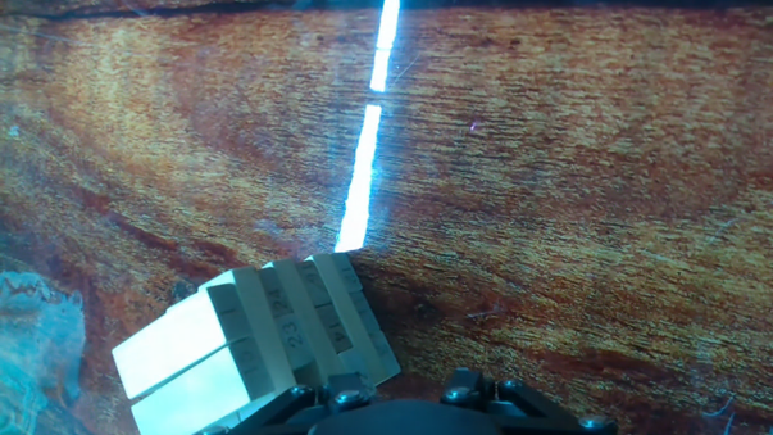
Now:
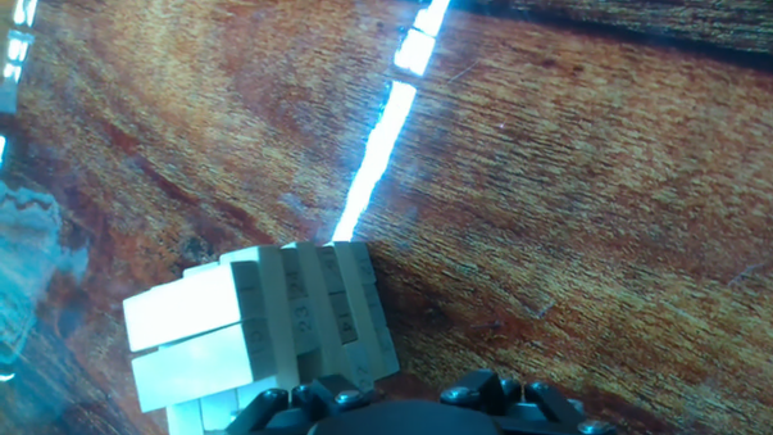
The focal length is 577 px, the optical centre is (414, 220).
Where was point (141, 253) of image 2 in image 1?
[131, 308]
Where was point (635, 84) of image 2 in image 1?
[571, 45]
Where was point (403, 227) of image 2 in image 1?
[378, 230]
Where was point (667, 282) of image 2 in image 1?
[640, 231]
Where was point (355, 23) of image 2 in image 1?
[296, 42]
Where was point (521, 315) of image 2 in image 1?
[507, 292]
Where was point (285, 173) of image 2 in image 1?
[256, 201]
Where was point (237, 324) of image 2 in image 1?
[225, 347]
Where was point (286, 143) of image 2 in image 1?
[251, 170]
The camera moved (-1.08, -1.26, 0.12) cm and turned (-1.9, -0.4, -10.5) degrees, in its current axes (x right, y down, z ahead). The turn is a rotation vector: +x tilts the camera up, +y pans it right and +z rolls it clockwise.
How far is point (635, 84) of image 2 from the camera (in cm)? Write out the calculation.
In image 1: (571, 45)
Lens distortion: small
With the camera's turn undone = (571, 45) rotated by (1.9, 0.4, 10.5) degrees = (608, 56)
Parallax in y = 56 - 84 = -28 px
Pixels from centre = 56 - 220 = -164 px
Depth = (focal length × move down - pixels from centre × move ahead) / parallax = (577 × (-1.26) - (-164) × 0.12) / (-28) = (-727.02 - (-19.68)) / (-28) = -707.34 / (-28) = 25.3 cm
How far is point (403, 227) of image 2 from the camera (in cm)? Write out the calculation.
In image 1: (378, 230)
Lens distortion: small
With the camera's turn undone = (378, 230) rotated by (1.9, 0.4, 10.5) degrees = (383, 205)
Parallax in y = 205 - 227 = -22 px
Pixels from centre = 205 - 220 = -15 px
Depth = (focal length × move down - pixels from centre × move ahead) / parallax = (577 × (-1.26) - (-15) × 0.12) / (-22) = (-727.02 - (-1.8)) / (-22) = -725.22 / (-22) = 33.0 cm
